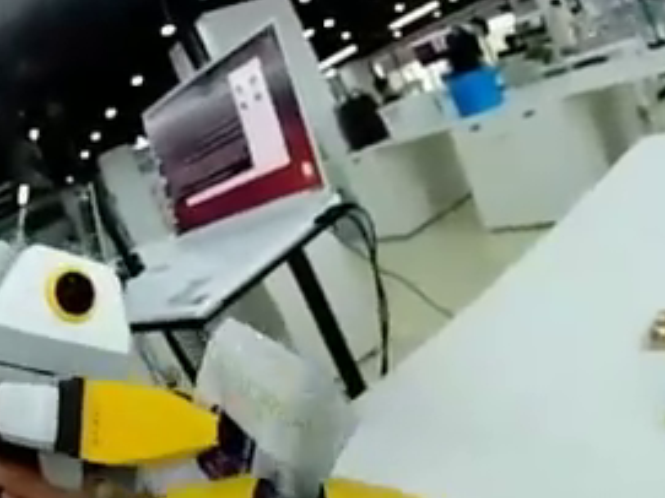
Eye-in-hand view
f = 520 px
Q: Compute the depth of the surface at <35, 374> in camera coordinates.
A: 20.2 cm.
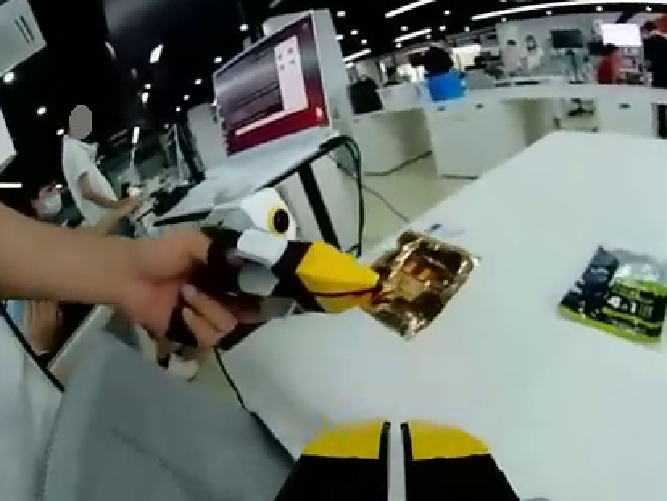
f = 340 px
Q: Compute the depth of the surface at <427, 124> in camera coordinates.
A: 283.1 cm.
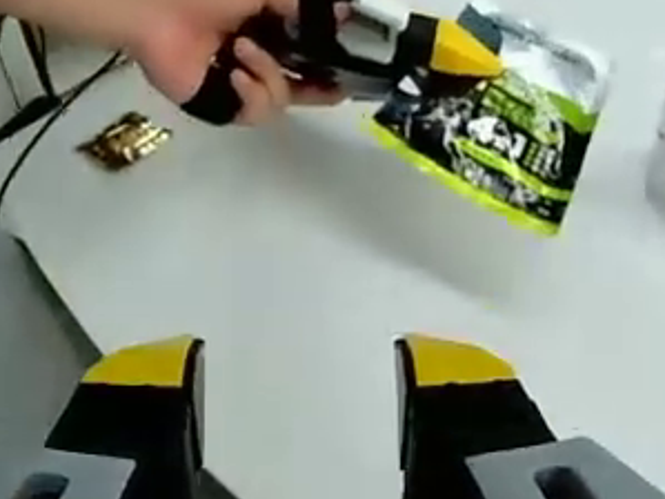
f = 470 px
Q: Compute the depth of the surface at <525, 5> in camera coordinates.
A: 49.3 cm.
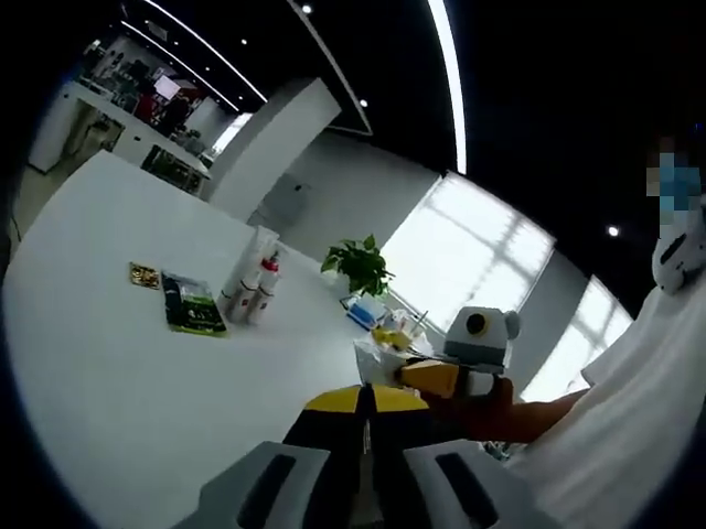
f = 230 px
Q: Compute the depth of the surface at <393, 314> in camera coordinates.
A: 129.7 cm.
